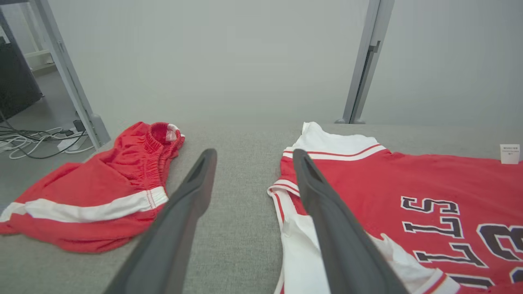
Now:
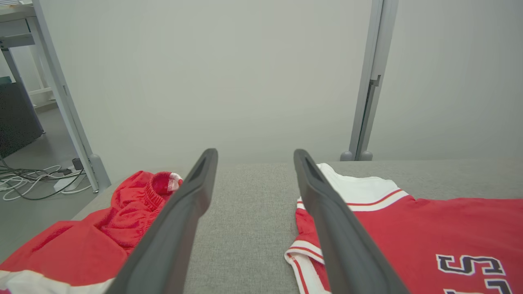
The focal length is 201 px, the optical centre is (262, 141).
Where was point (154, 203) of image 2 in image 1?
[153, 147]
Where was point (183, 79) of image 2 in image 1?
[180, 39]
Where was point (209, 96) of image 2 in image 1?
[207, 57]
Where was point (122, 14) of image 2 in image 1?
out of view
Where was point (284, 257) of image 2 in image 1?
[266, 192]
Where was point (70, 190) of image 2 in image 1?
[73, 149]
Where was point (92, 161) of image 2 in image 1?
[93, 122]
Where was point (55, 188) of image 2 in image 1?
[59, 148]
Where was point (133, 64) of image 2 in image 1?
[129, 21]
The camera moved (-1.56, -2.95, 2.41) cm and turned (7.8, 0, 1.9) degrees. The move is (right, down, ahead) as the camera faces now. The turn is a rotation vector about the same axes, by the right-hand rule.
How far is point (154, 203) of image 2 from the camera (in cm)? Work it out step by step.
Match in image 1: (153, 147)
Lens distortion: small
Without the rotation = (153, 147) rotated by (-7.8, 0, -1.9) degrees = (152, 178)
Parallax in y = 178 - 203 = -25 px
Pixels from centre = 178 - 141 = 37 px
Depth = (focal length * move down - pixels from centre * move ahead) / parallax = (201 * (-2.95) - 37 * 2.41) / (-25) = (-592.95 - 89.17) / (-25) = -682.12 / (-25) = 27.3 cm
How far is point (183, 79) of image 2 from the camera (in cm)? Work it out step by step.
Match in image 1: (180, 39)
Lens distortion: small
Without the rotation = (180, 39) rotated by (-7.8, 0, -1.9) degrees = (182, 74)
Parallax in y = 74 - 79 = -5 px, too small to triangulate
Depth ~ 62.7 cm
